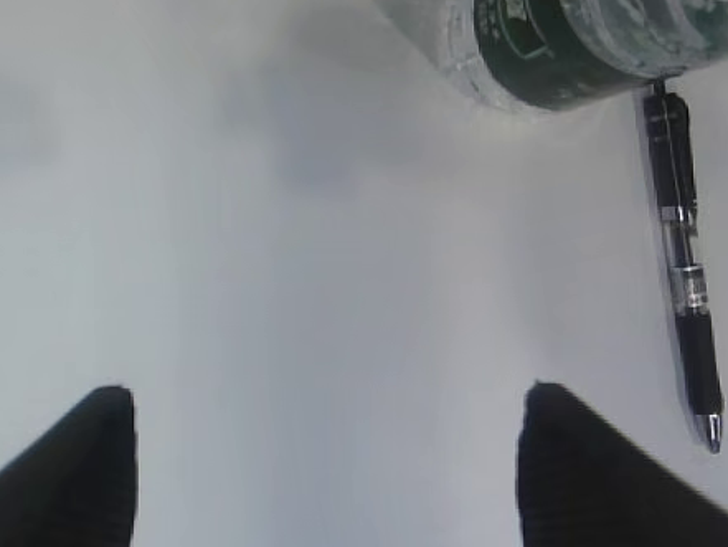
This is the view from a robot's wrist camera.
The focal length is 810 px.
**How far from the camera would you say the surface at x=156, y=204 is? Use mm.**
271 mm

**So how far away from us is the surface at x=253, y=99 in this picture? Use mm.**
278 mm

**Estimate the distance from the camera to the surface at x=383, y=204. Use mm.**
292 mm

**In this picture, how far from the camera is the surface at x=581, y=299? Use mm.**
314 mm

**distance camera the surface at x=198, y=356
Use mm.**
276 mm

